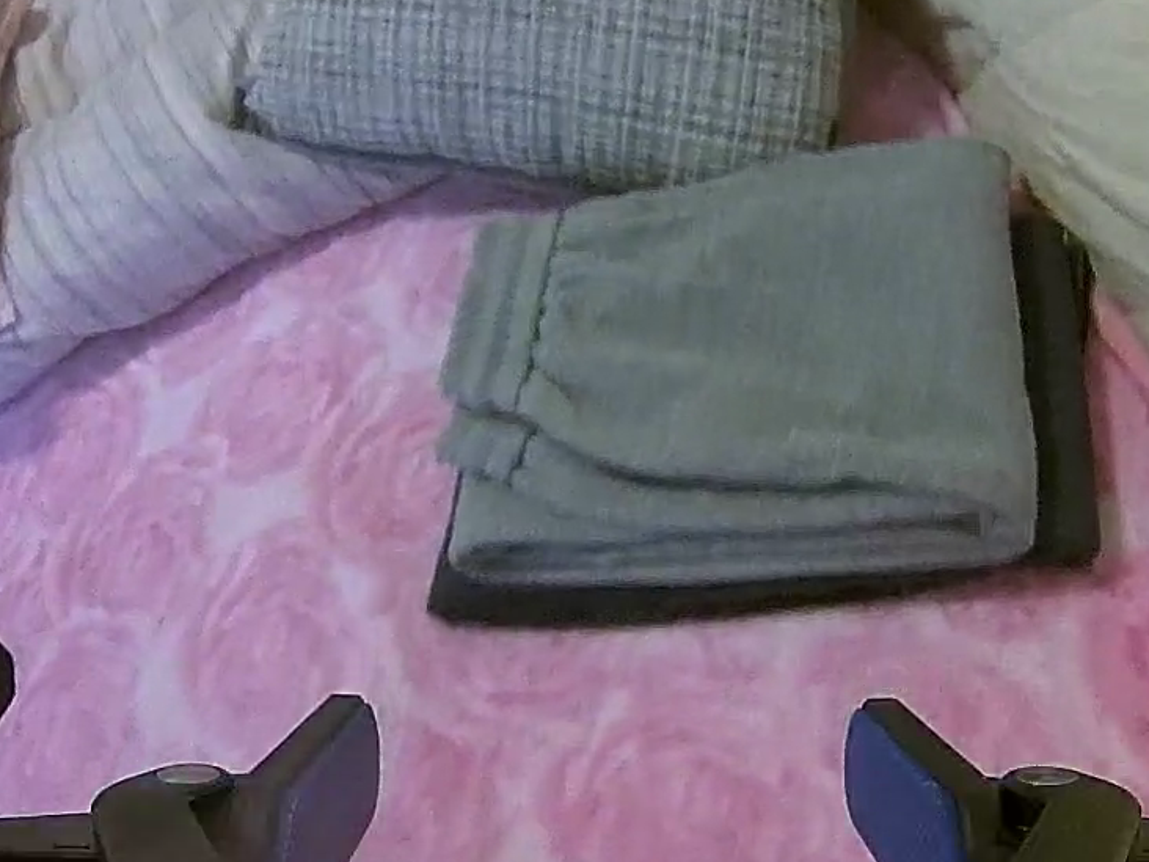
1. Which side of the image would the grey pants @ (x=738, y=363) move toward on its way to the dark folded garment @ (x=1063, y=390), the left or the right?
Right.
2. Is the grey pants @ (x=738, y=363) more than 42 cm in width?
No.
